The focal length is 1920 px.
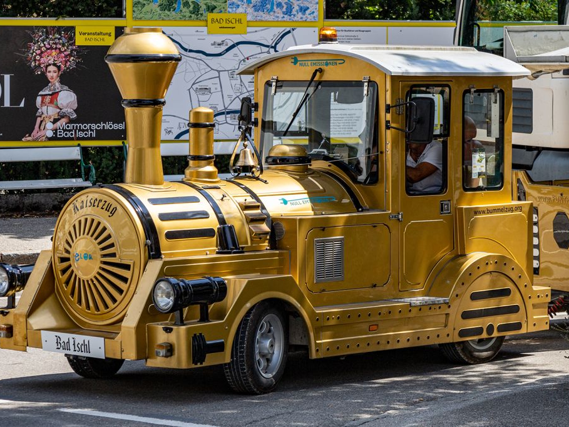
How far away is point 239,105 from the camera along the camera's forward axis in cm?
3178

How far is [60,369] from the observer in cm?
1526

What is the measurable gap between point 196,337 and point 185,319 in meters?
0.64

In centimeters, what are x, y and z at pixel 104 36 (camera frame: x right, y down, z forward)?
(-288, -282, 3069)

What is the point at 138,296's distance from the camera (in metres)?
12.9

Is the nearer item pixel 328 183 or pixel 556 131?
pixel 328 183

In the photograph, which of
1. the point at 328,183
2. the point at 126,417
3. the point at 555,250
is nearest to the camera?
the point at 126,417

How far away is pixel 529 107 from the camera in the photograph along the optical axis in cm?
2034

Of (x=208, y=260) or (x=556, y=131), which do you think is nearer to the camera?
(x=208, y=260)

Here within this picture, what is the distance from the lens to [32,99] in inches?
1189

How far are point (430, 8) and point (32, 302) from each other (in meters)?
25.1

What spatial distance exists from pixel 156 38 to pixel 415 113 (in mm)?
2104

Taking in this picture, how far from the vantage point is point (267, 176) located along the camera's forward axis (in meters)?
15.1

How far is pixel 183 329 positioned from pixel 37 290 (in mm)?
1857

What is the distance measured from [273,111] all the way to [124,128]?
592 inches

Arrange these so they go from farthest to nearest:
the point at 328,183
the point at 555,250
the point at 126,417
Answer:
the point at 555,250, the point at 328,183, the point at 126,417

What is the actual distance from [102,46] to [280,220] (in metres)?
17.1

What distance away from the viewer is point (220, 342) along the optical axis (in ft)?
42.2

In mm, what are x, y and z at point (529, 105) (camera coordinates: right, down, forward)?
(2595, -1142, 20355)

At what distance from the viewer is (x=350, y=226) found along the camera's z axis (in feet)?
47.7

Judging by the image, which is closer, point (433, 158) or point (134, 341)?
point (134, 341)

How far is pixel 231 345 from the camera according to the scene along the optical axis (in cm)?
1305

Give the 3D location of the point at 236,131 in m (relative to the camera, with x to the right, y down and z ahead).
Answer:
(-0.81, -1.37, 32.18)
